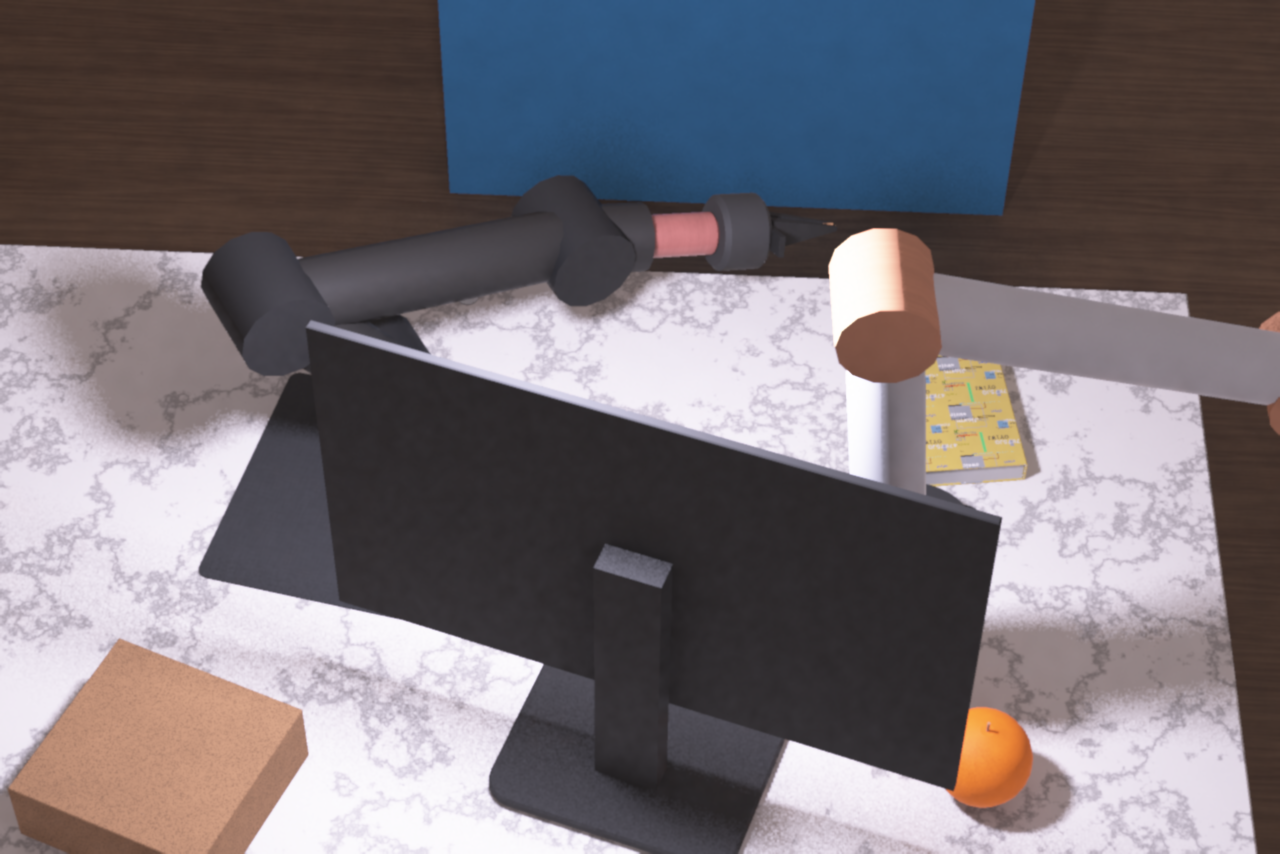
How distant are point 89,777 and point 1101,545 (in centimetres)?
91.8

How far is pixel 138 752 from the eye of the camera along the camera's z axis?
2.14m

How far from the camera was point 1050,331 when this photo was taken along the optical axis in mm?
1966

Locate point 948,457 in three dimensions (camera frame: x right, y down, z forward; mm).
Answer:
(284, 28, 2419)

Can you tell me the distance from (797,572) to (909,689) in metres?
0.14

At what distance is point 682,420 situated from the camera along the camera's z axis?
8.129 ft

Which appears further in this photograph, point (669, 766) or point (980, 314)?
point (669, 766)

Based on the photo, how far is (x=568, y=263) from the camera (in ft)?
7.81

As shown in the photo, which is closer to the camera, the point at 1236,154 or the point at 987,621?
the point at 987,621

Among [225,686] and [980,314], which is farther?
[225,686]

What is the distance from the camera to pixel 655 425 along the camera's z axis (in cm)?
189.4

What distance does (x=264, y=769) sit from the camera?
213.4 centimetres

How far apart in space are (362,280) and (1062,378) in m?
0.70

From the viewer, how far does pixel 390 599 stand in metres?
2.17

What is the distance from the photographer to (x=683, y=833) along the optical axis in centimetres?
215.7

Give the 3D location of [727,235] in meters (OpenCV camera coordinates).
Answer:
(0.082, -0.179, 2.452)

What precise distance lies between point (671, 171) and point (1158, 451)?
4.249 feet
